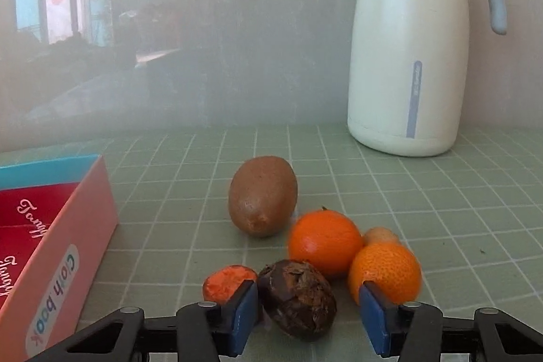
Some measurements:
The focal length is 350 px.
The camera is separated from the dark wrinkled fruit at (x=297, y=296) by 138 millimetres.
The estimated width of the brown fruit at (x=263, y=194) is 44 millimetres.
Measured across, the dark wrinkled fruit at (x=297, y=296) comes to 38 millimetres.
In this photo, of the white jug and the brown fruit at (x=263, y=194), the more distant one is the white jug.
